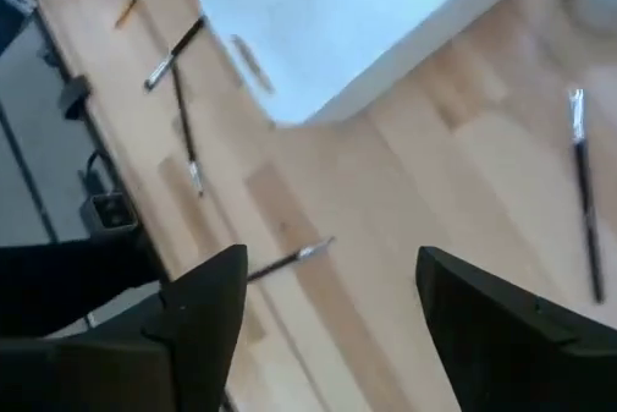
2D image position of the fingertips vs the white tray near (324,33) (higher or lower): lower
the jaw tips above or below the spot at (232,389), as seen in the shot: above
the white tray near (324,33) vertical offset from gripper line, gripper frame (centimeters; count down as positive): -6
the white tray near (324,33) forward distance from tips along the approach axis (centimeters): 26
